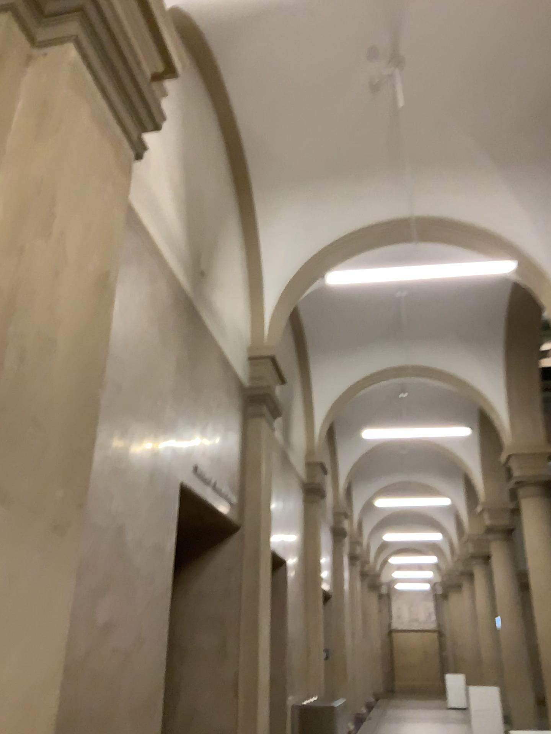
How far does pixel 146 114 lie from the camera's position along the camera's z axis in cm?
316

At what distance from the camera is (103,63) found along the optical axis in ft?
9.17

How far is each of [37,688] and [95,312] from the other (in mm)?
1373

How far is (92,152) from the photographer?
8.68 ft

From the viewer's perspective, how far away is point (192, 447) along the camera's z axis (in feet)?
15.3

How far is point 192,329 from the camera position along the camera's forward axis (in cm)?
495

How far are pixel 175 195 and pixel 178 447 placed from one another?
1.89m

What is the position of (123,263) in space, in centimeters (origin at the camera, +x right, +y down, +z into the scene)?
(-94, -62, 381)

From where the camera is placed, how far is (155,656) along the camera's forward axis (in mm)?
3883

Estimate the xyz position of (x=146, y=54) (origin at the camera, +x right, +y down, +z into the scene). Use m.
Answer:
(-0.68, -1.63, 3.24)

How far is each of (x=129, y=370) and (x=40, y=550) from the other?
1.77 metres

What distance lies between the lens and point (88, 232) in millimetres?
2562

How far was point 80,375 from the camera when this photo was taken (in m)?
2.40

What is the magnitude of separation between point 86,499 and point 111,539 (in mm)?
601

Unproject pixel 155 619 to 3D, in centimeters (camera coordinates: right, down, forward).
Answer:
(-77, 161, 391)

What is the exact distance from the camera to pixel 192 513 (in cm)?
472
